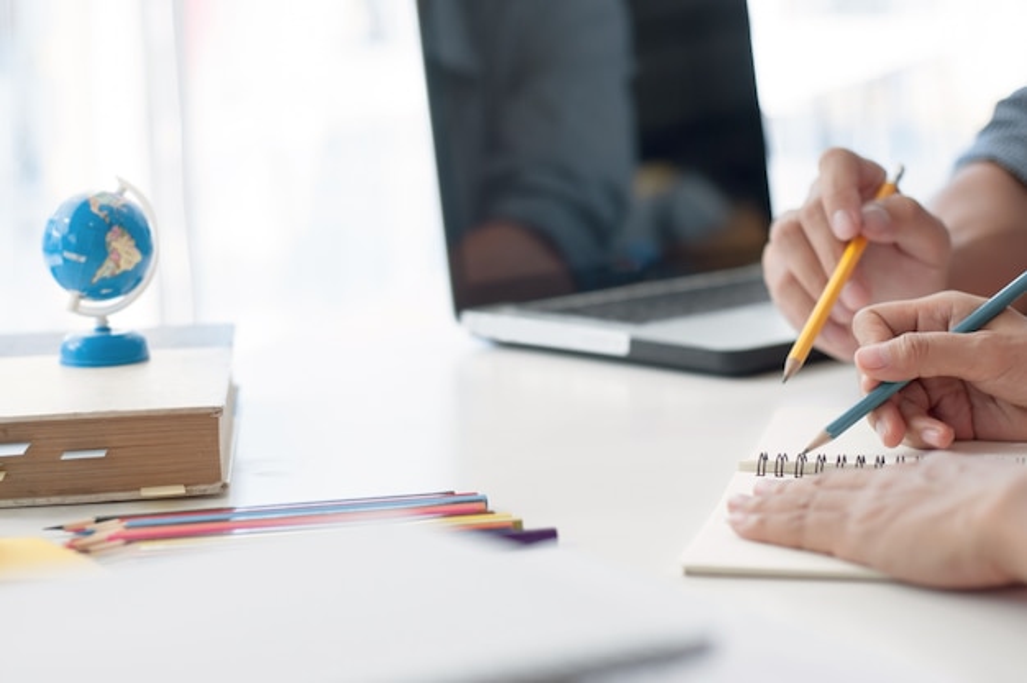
**Question:** Does the camera see the colored pencil @ (287, 509) from a shorter distance than the laptop keyboard @ (665, 301)? Answer yes or no.
**Answer:** yes

**Question:** Are the camera and the yellow pencil @ (832, 291) more than 600 millimetres apart? Answer yes or no.
**Answer:** yes

**Question:** Estimate the distance that separates the laptop keyboard @ (665, 301) and the yellow pencil @ (832, 291). Report lengths in millimeters.
**Answer:** 275 millimetres

**Question:** how much further is the globe stand @ (95, 304) than the orange colored pencil @ (258, 526) from the cam
Report lengths in millimeters.
**Answer:** 216 millimetres

**Question:** Let me check the distance from the globe stand @ (95, 304) to the orange colored pencil @ (258, 526). Report lengths in millimeters.
**Answer:** 259 millimetres

**Question:** Estimate the distance between the camera and the colored pencil set @ (302, 521). Report lengths in millimeters.
**Answer:** 862 millimetres

**Question:** What depth does the camera see the spot at pixel (1014, 490) at (millimeters)?
**Answer:** 798 millimetres

**Question:** How far does the spot at pixel (53, 435) lie from the point of view of this shot (millimeters)?
**Answer:** 936 millimetres

